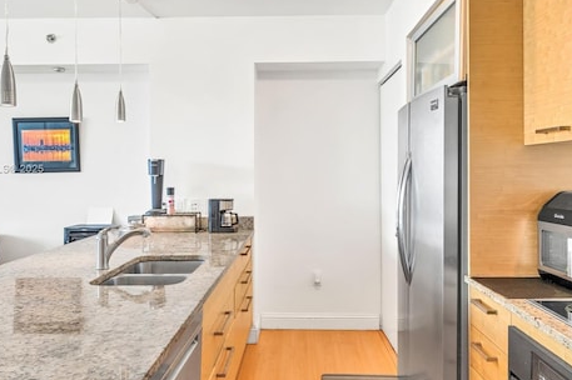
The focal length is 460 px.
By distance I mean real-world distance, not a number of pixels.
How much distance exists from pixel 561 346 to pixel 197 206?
109 inches

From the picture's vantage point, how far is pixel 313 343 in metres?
3.65

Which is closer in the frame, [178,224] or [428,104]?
[428,104]

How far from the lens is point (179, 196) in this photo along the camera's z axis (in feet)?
11.9

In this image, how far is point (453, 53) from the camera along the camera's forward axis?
212cm

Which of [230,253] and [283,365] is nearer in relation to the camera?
[230,253]

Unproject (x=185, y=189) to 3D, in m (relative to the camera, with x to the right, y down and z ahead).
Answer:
(-0.79, -0.01, 3.61)

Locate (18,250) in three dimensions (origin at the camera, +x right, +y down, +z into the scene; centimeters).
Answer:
(-239, 54, 412)

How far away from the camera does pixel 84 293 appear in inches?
65.0

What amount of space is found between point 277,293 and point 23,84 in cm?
291

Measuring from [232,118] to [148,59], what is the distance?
0.82 meters

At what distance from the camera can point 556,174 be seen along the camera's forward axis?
195 centimetres

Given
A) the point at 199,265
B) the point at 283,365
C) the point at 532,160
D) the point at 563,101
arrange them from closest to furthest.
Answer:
the point at 563,101, the point at 532,160, the point at 199,265, the point at 283,365

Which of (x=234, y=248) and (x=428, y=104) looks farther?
(x=234, y=248)

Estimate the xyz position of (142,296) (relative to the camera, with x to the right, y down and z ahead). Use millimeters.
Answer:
(-496, 367, 1596)

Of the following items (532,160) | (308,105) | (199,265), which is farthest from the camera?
(308,105)

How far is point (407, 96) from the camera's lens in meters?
2.86

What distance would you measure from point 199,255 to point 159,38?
79.4 inches

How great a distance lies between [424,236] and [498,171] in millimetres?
442

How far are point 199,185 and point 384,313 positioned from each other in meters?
1.82

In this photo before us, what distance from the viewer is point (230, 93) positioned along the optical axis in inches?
141

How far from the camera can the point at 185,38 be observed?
359 cm

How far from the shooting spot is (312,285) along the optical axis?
4004 millimetres
